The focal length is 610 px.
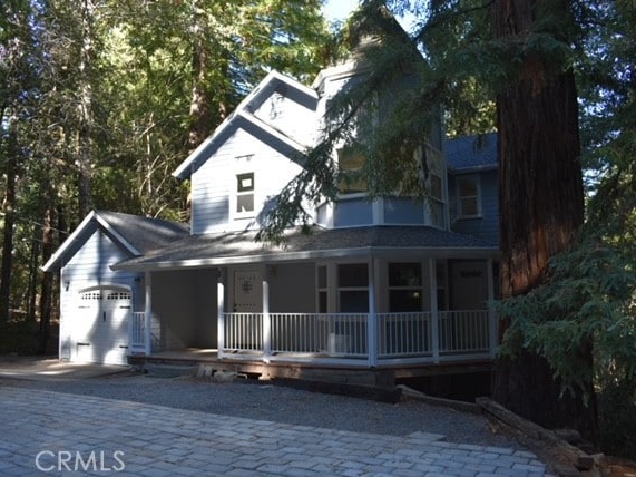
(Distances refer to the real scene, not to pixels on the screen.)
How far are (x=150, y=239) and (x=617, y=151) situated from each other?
45.9 feet

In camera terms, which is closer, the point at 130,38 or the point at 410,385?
the point at 410,385

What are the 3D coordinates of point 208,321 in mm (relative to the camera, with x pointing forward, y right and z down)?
(17640, -3157, 2402)

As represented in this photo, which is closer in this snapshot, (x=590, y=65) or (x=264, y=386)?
(x=590, y=65)

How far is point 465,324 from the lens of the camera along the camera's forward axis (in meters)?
13.4

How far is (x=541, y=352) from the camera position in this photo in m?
7.61

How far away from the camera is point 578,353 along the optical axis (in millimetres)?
6105

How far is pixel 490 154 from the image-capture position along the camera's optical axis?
16955 millimetres

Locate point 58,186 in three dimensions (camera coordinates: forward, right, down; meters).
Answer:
(21.01, -8.89, -1.78)

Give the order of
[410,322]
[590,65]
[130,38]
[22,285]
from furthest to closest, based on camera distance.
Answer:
[22,285], [130,38], [410,322], [590,65]

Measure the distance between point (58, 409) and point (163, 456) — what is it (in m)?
3.74

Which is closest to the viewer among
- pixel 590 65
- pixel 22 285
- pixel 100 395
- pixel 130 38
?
pixel 590 65

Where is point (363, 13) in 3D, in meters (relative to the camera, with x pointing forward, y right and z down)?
(9.56, 0.72, -3.54)

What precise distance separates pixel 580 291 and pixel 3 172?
21139 mm

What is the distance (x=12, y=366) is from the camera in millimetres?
17581

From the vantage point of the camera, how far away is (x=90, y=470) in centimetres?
609

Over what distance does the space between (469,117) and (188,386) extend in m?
7.74

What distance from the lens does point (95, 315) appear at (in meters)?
17.9

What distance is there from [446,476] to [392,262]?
27.8 feet

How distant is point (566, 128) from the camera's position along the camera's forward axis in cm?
813

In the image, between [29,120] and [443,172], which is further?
[29,120]

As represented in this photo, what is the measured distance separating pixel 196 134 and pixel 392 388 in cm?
1480

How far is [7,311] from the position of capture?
87.4 feet
